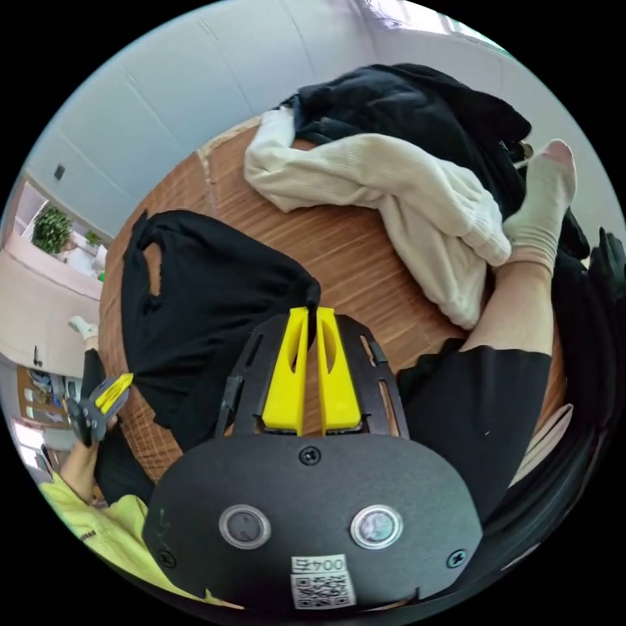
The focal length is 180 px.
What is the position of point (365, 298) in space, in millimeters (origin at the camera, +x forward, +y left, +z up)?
(285, -81, 33)

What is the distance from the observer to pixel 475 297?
8.72 inches

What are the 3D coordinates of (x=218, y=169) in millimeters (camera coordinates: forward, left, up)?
(511, 376, 582)

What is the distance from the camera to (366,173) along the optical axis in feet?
0.778

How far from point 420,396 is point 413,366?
0.164 ft

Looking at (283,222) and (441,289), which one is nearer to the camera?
(441,289)

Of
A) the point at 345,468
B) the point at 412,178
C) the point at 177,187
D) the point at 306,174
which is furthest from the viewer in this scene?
the point at 177,187

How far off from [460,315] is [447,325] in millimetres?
34

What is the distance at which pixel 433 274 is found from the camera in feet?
0.743

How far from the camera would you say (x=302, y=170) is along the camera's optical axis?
0.273 meters

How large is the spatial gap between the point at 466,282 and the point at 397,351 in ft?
0.499

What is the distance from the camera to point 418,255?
24.0cm

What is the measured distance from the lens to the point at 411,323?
26.3cm

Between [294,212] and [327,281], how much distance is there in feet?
0.620

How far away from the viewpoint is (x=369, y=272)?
293mm

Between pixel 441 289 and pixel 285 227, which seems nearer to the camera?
pixel 441 289

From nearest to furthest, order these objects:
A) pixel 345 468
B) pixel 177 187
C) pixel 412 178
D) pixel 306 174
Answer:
1. pixel 345 468
2. pixel 412 178
3. pixel 306 174
4. pixel 177 187

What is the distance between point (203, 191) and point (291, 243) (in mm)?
492

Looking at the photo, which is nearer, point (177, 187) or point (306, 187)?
point (306, 187)

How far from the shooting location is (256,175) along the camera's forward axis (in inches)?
13.29

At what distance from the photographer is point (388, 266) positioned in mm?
288

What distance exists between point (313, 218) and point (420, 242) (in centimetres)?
21.5

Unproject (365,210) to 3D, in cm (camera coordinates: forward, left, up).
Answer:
(32.4, -10.2, 21.8)
